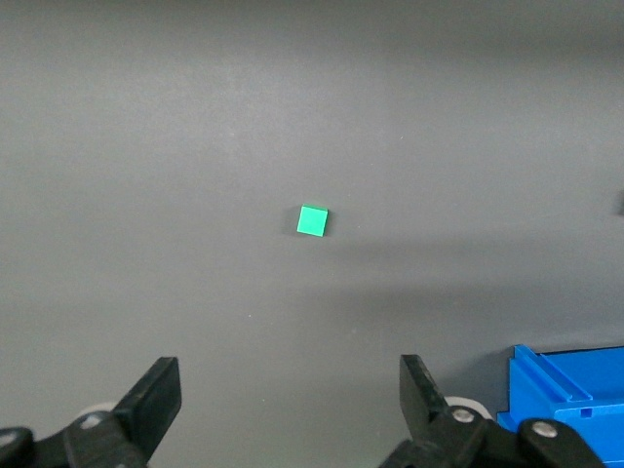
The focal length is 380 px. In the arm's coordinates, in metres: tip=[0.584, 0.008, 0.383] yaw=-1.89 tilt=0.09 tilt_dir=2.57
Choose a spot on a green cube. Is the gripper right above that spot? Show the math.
Green cube: at (313, 218)
Where the gripper would land: (313, 235)
Offset right in the image ≈ 0.001 m
Offset up in the image ≈ 0.026 m
Image right, in the arm's axes = (cos(yaw), sin(yaw)) = (cos(-1.89), sin(-1.89)) = (-0.314, -0.949)
Image up, in the arm's axes = (-sin(yaw), cos(yaw)) = (0.949, -0.314)
Move = offset right × image right + offset up × image up = 0.001 × (-0.314, -0.949) + 0.026 × (0.949, -0.314) = (0.024, -0.009) m
New position = tip + move = (0.584, 0.008) + (0.024, -0.009) = (0.608, -0.001) m
Distance to move = √(0.024² + (-0.009)²) = 0.026 m
Lined up (within 0.02 m)? 0.026 ≥ 0.02, so no
